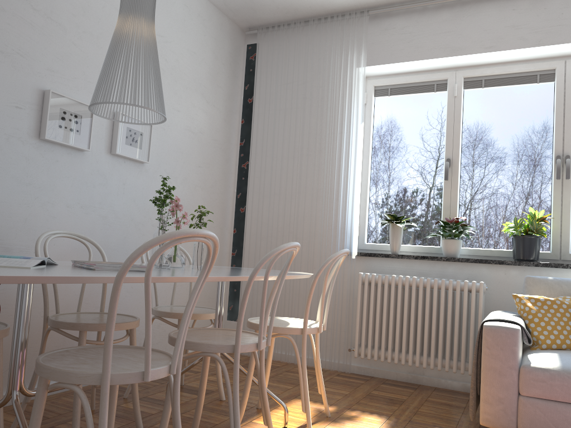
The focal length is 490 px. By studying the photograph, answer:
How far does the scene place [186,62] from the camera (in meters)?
3.81

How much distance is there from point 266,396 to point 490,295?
6.68 ft

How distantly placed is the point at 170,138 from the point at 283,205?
1084 mm

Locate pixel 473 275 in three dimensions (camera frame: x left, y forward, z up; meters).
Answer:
(-1.34, 3.52, -0.37)

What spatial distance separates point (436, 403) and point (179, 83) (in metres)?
2.88

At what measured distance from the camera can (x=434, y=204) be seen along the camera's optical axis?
155 inches

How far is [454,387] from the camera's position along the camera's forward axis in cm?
349

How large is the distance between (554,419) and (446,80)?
267cm

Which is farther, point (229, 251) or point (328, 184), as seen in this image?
point (229, 251)

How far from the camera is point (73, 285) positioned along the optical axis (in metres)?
2.92

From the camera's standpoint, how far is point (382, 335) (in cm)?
354

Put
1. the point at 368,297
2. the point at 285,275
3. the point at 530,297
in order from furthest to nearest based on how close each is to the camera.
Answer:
the point at 368,297, the point at 530,297, the point at 285,275

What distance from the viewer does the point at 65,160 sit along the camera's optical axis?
9.34ft

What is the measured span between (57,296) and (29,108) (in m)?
1.03

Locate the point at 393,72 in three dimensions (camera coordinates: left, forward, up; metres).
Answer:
(-0.90, 4.11, 1.25)

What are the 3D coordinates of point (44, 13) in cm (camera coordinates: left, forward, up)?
(131, 270, 114)

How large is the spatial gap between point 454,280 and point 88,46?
2812mm

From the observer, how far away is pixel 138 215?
339cm

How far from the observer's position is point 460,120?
3.87 metres

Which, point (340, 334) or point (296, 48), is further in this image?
point (296, 48)

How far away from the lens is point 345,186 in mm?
3932

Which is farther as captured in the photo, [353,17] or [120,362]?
[353,17]

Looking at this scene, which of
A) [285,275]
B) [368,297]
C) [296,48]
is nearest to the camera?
[285,275]
